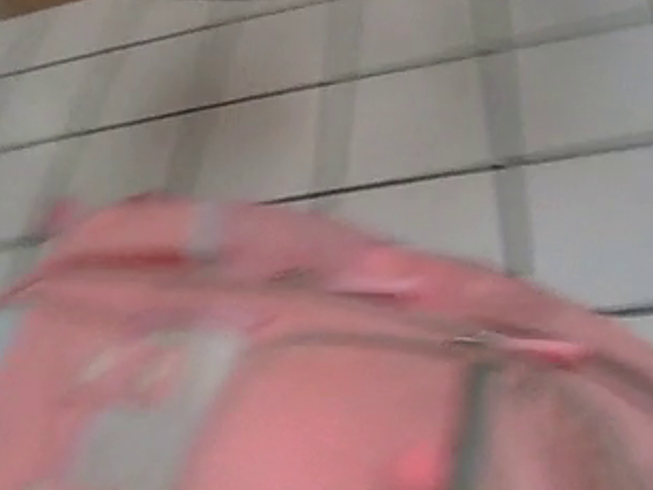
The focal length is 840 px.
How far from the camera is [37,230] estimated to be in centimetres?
53.9

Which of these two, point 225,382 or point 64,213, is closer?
point 225,382

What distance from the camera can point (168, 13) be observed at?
2.180 ft

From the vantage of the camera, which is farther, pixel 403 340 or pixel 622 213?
pixel 622 213

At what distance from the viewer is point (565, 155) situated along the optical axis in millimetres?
439

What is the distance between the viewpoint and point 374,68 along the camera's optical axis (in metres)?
0.534

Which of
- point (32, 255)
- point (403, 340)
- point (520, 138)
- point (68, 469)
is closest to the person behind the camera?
point (403, 340)

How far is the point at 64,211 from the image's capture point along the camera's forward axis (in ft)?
1.777

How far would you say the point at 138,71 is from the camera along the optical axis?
62.3cm

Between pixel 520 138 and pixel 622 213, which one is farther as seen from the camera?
pixel 520 138

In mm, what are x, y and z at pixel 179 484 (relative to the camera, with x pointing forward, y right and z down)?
(288, -49, 79)

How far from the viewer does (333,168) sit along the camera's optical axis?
0.487 metres

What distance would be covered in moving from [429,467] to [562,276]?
6.83 inches

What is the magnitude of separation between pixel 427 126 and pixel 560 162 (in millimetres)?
84

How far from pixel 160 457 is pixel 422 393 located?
0.105 metres

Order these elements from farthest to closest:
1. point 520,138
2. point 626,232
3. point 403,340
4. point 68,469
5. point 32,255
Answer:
point 32,255 → point 520,138 → point 626,232 → point 68,469 → point 403,340

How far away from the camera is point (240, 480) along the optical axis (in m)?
0.274

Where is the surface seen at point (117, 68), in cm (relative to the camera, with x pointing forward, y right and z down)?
(63.6, -16.3, -13.7)

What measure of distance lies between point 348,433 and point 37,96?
0.483 m

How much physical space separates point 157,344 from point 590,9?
13.08 inches

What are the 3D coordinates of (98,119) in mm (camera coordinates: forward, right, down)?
(598, -166, -91)

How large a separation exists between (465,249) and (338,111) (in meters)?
0.143

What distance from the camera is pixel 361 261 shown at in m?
0.368
